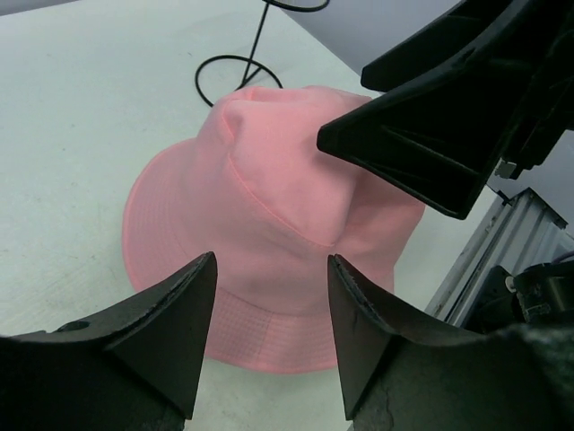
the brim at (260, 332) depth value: 26.3 cm.
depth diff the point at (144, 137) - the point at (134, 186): 15.2 cm.
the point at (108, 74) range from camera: 49.6 cm.
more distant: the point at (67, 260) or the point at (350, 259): The point at (67, 260).
